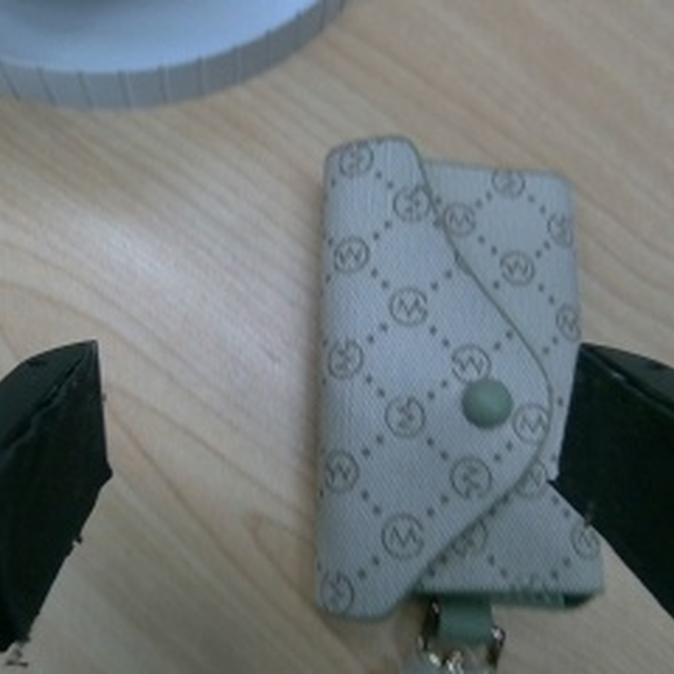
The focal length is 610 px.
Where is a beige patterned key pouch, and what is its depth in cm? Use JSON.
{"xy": [447, 523], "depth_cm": 12.5}
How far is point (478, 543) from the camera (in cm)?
12.9
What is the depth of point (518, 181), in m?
0.15
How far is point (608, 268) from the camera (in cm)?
17.0
